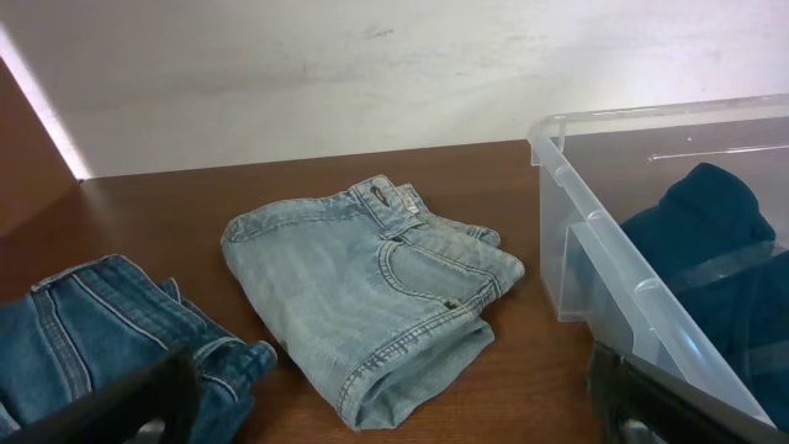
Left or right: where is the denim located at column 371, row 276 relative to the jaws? left
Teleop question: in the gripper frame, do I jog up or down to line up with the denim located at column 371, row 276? down
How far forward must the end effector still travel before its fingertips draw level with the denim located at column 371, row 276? 0.210m
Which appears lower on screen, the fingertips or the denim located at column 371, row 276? the fingertips
